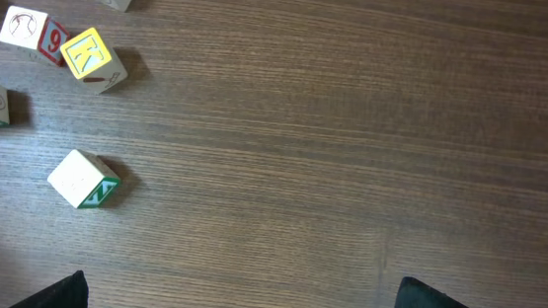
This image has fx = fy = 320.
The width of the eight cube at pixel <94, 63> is 3.2 centimetres.
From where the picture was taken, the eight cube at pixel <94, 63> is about 22.7 centimetres away.
